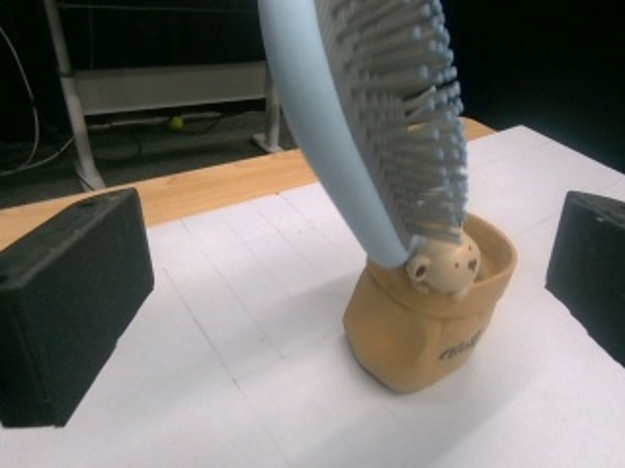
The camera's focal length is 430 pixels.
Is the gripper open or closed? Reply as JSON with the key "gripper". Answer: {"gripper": "open"}
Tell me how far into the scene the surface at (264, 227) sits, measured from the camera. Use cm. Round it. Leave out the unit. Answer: 34
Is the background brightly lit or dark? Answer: Mostly dark.
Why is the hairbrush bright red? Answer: It isn't red; it's light blue.
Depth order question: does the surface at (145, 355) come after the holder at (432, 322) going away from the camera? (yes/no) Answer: Yes.
